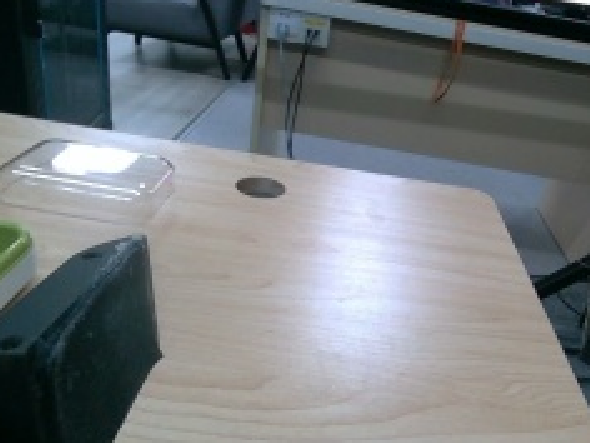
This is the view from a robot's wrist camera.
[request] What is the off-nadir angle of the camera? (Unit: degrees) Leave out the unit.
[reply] 63
